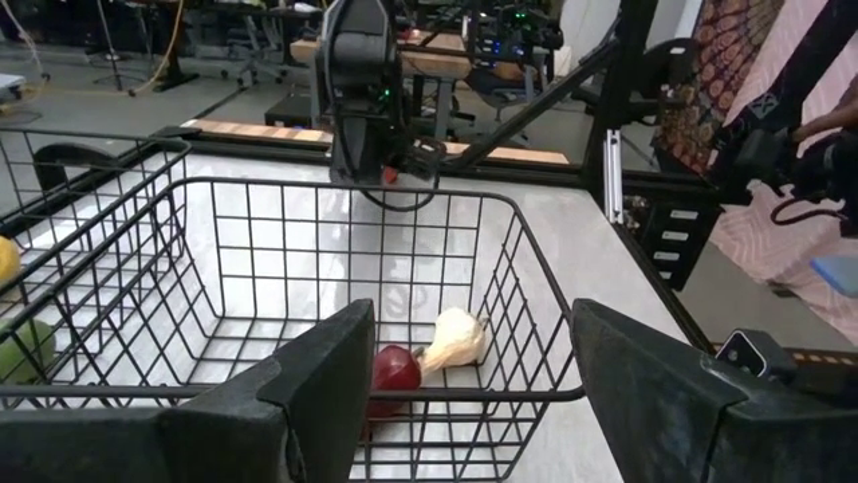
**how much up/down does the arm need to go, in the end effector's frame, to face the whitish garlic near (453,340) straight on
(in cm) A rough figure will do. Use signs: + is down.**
14

